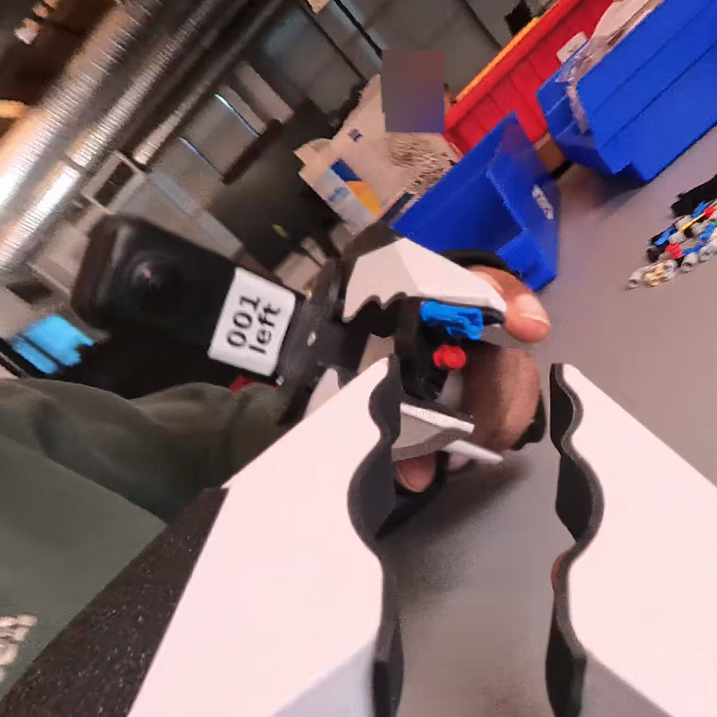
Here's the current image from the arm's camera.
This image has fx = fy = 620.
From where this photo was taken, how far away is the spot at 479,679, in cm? 23.1 cm.
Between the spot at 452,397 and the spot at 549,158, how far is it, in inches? 24.2 in.
